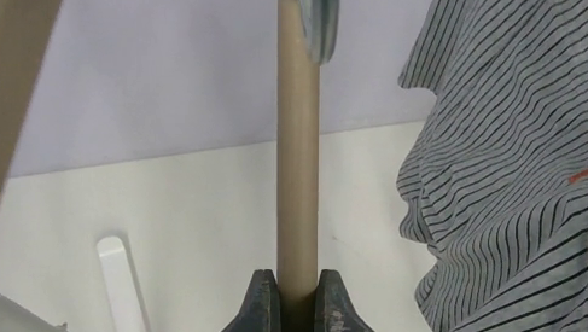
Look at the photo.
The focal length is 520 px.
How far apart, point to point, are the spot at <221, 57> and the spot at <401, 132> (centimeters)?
The actual distance between the spot at <221, 57> and the spot at <401, 132> is close to 27.7cm.
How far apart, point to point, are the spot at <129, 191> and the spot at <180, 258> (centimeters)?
The actual distance between the spot at <129, 191> and the spot at <180, 258> is close to 10.9cm.
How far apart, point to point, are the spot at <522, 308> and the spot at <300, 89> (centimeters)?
The actual distance between the spot at <522, 308> and the spot at <300, 89> is close to 15.9cm.
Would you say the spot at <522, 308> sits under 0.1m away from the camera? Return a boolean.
false
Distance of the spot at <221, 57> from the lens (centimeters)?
The spot at <221, 57> lies at roughly 54.5cm from the camera.
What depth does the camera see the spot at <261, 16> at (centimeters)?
The spot at <261, 16> lies at roughly 51.1cm from the camera.
